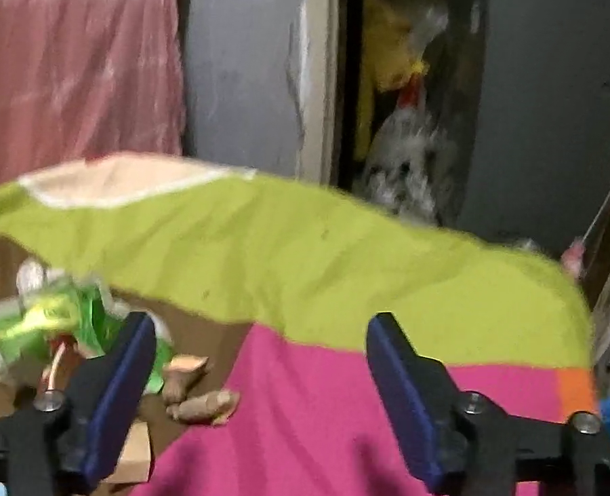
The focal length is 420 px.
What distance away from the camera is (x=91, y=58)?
42.4 centimetres

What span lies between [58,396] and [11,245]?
0.26 metres

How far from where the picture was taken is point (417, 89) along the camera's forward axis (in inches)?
59.08

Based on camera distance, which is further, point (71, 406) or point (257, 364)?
point (257, 364)

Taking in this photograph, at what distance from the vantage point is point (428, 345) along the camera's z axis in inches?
8.33

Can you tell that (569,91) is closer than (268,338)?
No

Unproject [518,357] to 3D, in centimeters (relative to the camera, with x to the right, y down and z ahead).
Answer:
(11.3, 5.9, 19.4)

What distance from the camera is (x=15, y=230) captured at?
0.28m

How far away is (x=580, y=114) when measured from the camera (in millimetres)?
886

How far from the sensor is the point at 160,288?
9.99 inches

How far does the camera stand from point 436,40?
140.8 cm

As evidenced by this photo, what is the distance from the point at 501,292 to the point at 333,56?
58.4 centimetres

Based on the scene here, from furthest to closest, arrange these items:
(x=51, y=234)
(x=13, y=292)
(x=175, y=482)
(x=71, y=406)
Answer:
1. (x=51, y=234)
2. (x=13, y=292)
3. (x=175, y=482)
4. (x=71, y=406)

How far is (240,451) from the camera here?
157 millimetres

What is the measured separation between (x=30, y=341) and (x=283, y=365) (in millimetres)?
120

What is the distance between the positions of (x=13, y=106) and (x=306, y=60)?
1.585 ft

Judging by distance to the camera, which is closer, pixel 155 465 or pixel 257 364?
pixel 155 465

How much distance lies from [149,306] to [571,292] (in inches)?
11.00

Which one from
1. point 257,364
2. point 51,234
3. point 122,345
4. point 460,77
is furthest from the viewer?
point 460,77

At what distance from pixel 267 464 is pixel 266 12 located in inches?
26.71

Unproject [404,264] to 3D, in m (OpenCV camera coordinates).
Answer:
(0.068, 0.012, 0.279)

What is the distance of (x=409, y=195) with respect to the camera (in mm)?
1494

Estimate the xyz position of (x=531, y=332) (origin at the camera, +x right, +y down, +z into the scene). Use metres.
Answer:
(0.126, 0.048, 0.204)
